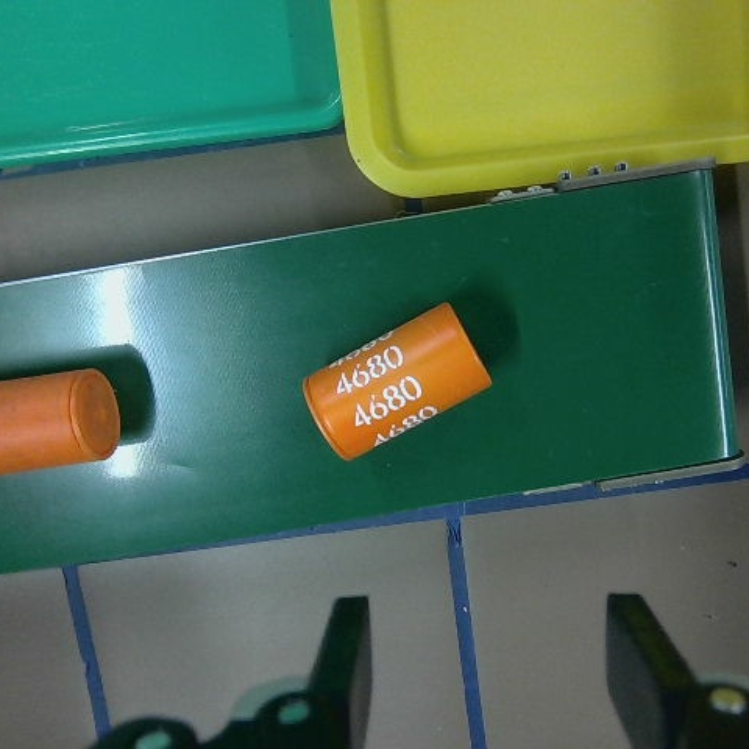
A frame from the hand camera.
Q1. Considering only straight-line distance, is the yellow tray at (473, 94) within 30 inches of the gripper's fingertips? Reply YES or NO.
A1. YES.

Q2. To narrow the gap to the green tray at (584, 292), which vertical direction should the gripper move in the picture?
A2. Up.

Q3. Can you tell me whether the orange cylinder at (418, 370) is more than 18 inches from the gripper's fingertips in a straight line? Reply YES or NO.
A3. NO.

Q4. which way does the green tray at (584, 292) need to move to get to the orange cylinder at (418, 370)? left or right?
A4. Left.

